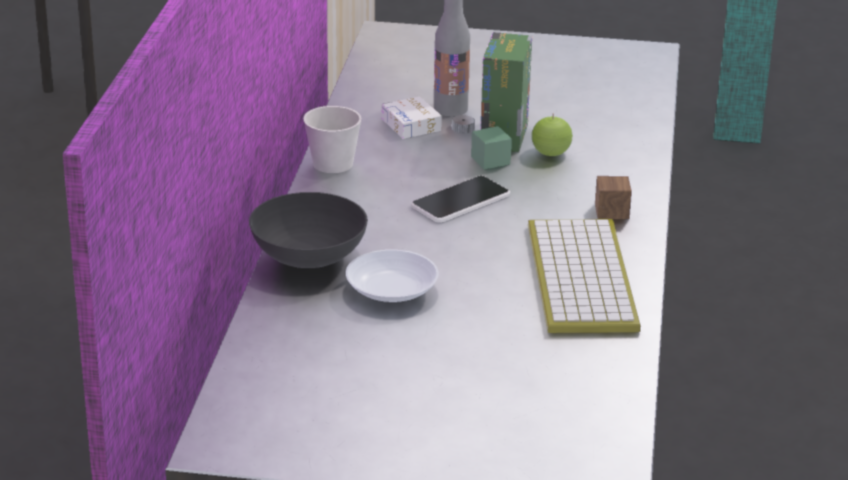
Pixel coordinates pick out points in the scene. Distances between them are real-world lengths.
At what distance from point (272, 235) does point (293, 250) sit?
124 millimetres

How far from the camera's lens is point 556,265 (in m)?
2.699

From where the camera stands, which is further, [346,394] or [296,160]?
[296,160]

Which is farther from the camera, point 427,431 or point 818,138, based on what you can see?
point 818,138

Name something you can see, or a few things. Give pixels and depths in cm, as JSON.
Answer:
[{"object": "cup", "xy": [332, 137], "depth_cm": 292.2}, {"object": "keyboard", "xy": [582, 277], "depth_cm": 266.7}]

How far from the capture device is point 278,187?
3.198 meters

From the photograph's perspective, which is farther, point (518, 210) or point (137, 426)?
point (518, 210)

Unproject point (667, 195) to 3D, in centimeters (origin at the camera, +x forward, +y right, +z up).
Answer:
(292.1, 38.4, 7.0)

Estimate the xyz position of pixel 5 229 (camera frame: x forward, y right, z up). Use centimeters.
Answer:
(417.8, -94.5, 2.4)

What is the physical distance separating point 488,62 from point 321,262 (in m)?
0.506

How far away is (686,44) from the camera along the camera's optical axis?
5135 millimetres

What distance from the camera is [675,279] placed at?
403.6 cm

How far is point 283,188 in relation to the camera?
324.3 cm

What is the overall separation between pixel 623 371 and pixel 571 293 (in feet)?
0.596

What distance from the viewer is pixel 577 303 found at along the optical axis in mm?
2609

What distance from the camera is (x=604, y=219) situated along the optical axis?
2822mm

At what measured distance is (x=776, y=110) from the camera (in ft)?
15.680

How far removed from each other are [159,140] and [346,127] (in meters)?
0.640
